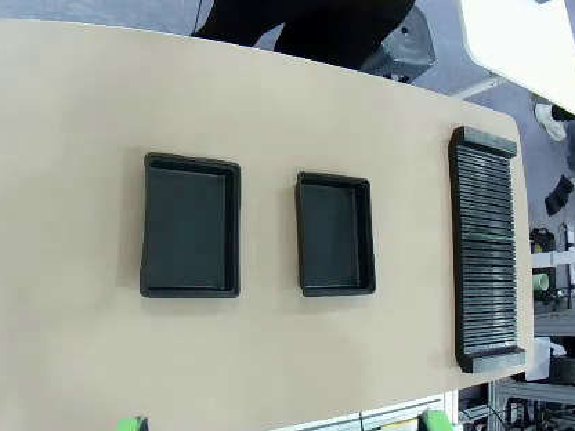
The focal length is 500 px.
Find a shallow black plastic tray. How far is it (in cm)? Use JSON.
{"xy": [192, 195], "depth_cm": 68.5}
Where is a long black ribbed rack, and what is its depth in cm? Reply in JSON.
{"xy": [484, 254], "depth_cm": 94.7}
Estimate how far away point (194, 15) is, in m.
1.607
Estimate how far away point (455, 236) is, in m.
0.928
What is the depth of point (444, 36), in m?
2.279
